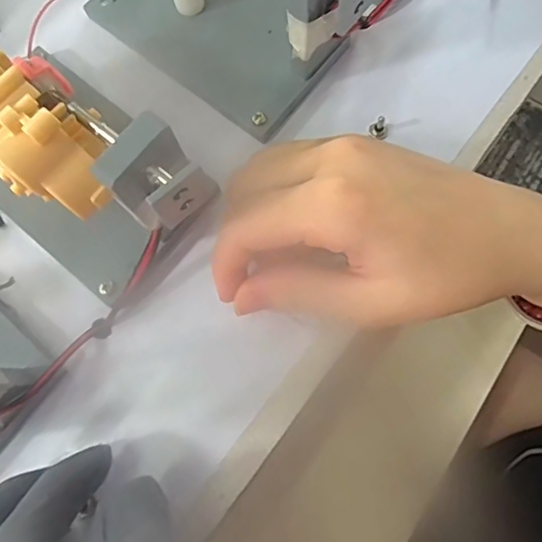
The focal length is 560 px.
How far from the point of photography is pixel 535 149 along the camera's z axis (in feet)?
1.054

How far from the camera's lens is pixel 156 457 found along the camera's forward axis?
0.236m

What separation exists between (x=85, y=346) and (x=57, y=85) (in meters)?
0.111

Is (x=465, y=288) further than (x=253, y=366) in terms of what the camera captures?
No

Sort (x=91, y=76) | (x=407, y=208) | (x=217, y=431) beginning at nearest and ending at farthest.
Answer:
(x=407, y=208) → (x=217, y=431) → (x=91, y=76)

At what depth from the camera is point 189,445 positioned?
9.33 inches

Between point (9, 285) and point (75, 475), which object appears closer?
point (75, 475)

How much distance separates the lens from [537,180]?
1.042 feet

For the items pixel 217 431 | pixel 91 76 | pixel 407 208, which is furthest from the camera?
pixel 91 76

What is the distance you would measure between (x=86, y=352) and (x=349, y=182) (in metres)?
0.134

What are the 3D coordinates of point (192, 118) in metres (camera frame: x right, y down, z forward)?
(-0.038, -0.075, 0.262)

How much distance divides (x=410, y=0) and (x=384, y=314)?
166 millimetres

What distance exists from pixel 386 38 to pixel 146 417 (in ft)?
0.678

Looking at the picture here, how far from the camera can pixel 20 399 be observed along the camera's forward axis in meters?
0.218

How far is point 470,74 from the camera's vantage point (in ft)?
0.843

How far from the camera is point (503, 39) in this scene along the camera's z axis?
25.9cm

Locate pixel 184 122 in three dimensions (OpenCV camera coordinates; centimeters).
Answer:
(-4.2, -7.3, 26.1)

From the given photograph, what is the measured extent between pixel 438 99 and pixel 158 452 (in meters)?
0.196

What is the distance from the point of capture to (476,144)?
25.1 centimetres

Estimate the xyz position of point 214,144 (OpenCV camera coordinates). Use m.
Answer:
(-0.027, -0.061, 0.259)

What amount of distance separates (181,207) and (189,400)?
0.090 m

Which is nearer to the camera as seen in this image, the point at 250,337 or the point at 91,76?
the point at 250,337

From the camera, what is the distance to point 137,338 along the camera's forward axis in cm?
24.7
